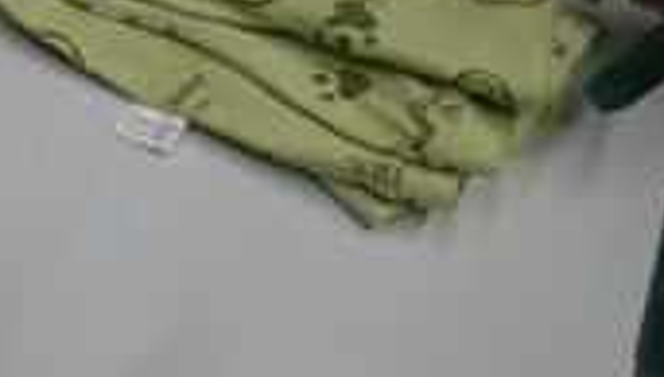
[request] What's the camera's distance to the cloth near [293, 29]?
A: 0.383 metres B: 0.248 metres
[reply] A
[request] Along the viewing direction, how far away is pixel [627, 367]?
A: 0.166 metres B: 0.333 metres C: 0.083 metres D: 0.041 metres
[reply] B
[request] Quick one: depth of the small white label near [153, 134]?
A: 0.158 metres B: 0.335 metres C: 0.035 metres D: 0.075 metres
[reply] B
